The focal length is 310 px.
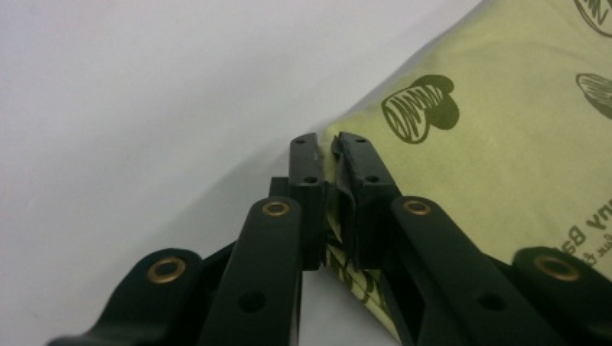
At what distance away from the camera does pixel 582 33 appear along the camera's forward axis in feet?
0.528

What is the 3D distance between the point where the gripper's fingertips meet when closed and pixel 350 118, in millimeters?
25

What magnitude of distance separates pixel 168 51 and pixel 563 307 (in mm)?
144

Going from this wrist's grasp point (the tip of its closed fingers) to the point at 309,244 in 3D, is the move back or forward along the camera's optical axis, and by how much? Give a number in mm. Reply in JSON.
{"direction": "back", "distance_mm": 25}

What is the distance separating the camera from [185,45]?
0.419ft

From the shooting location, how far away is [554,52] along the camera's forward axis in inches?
6.04

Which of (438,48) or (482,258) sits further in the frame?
(438,48)

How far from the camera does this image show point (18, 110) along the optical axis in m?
0.111

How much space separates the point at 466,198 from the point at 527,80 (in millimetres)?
72

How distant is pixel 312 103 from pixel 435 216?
2.87 inches

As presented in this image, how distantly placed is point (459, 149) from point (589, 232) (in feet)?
0.206

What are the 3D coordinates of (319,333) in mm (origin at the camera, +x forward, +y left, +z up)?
(109, -5, -56)

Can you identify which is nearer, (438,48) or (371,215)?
(371,215)

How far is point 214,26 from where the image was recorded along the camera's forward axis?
131 millimetres

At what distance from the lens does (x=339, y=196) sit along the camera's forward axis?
9.5cm

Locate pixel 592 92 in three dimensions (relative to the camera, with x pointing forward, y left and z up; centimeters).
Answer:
(14.8, -13.6, 3.8)

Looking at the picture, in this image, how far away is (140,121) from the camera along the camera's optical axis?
11.7cm

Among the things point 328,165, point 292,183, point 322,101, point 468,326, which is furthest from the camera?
point 322,101

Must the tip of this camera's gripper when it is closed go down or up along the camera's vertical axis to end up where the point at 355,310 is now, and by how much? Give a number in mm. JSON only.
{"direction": "down", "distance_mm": 48}

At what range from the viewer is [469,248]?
0.063 metres

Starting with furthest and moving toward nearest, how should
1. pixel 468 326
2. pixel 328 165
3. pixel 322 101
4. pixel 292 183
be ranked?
pixel 322 101 → pixel 328 165 → pixel 292 183 → pixel 468 326

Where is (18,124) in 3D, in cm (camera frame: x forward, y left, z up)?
(10.9, 10.1, 1.7)

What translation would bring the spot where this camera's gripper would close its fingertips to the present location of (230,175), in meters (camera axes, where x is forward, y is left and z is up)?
(0.006, 0.038, 0.001)

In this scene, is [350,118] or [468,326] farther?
[350,118]

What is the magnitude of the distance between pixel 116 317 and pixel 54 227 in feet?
0.243

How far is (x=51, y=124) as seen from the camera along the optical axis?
11.1 cm

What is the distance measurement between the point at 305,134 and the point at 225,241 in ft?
0.164
